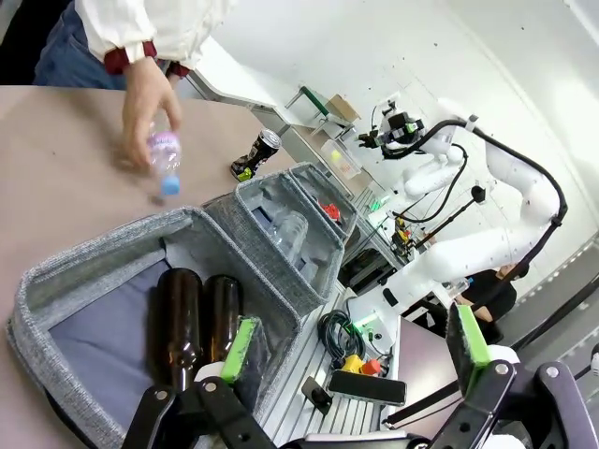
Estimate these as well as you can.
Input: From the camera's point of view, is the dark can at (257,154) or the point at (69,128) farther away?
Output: the dark can at (257,154)
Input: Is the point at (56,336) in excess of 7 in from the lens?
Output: yes
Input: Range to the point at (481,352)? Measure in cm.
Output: around 10 cm
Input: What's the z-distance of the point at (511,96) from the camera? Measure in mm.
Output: around 2167 mm
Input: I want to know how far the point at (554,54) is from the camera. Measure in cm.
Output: around 191 cm
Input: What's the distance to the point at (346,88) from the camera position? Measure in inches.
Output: around 102 in
